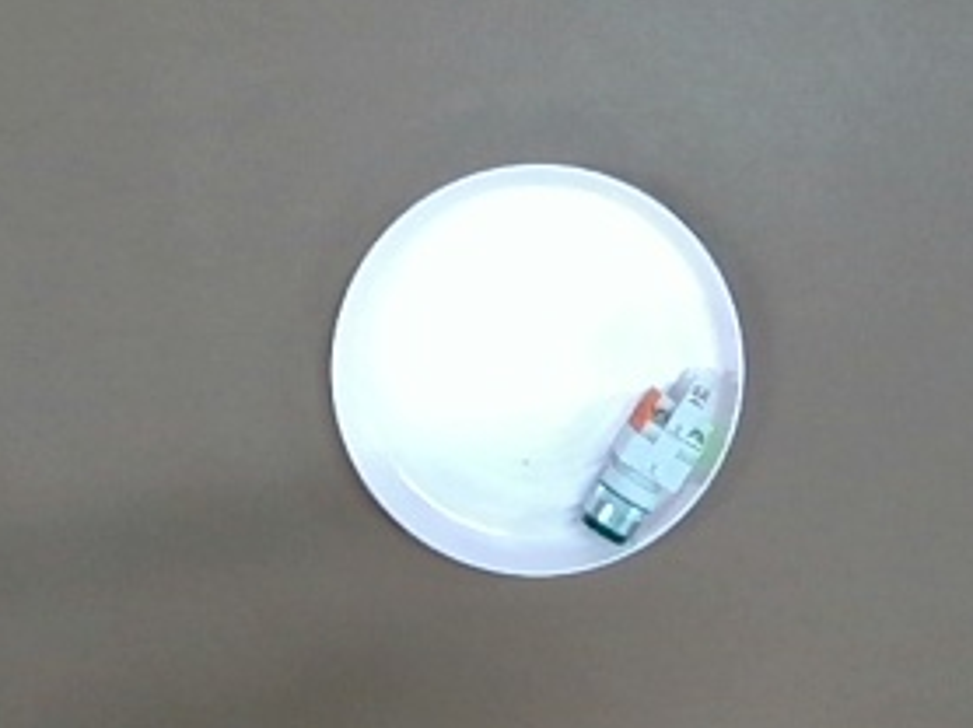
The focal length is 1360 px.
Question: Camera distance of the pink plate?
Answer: 24.4 inches.

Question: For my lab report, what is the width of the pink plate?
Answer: Roughly 7.4 inches.

